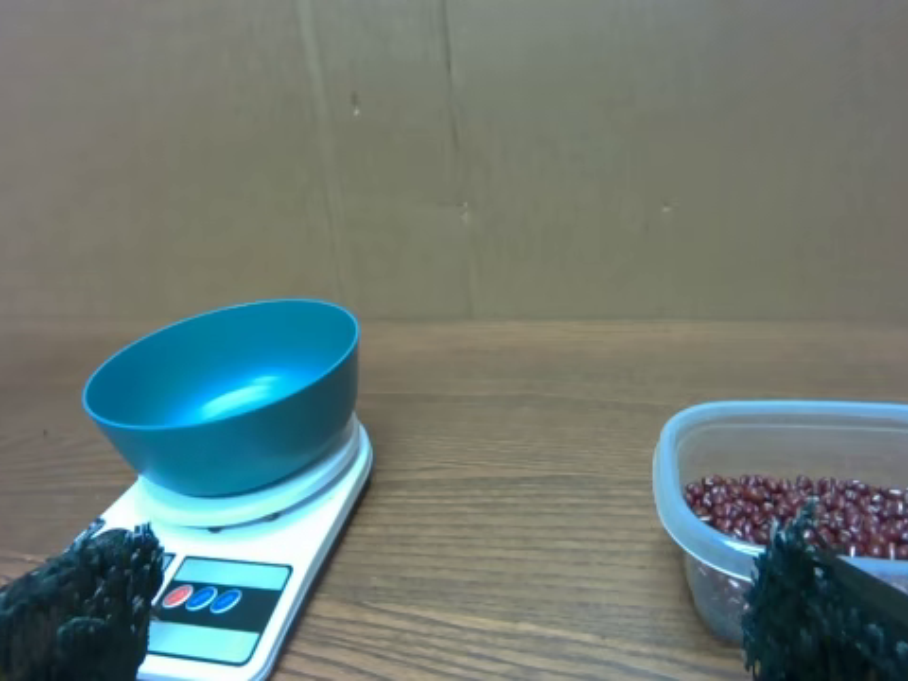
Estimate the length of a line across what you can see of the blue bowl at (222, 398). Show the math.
Physical size ~ 13.5 cm
Opposite edges: (110, 438), (356, 361)
Apparent size = sqrt((356 - 110)**2 + (438 - 361)**2) = 258 px
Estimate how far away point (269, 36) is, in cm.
58.7
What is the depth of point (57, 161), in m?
0.71
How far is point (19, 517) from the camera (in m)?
0.42
